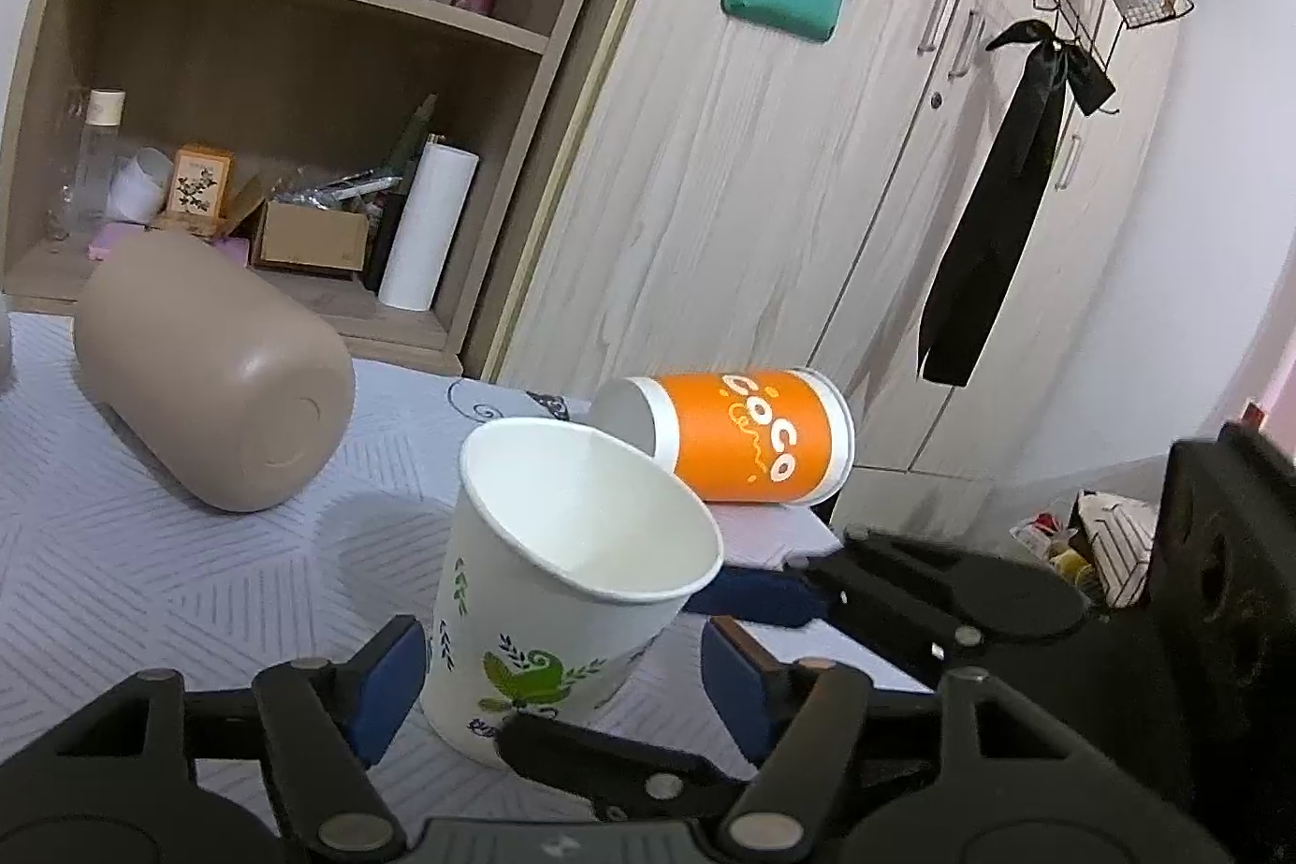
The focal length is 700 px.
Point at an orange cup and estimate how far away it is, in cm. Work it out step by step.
Location: (763, 435)
Endpoints: (721, 375), (721, 501)
Size in the image = 501 - 375 = 126 px
True size ≈ 6.3 cm
Distance = focal length · true size / size in the image = 700 · 6.3 / 126 = 35.0 cm
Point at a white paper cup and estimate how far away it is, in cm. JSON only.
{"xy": [575, 545], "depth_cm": 18.7}
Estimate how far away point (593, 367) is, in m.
0.687
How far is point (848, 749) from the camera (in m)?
0.072
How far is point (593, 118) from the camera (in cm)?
54.4
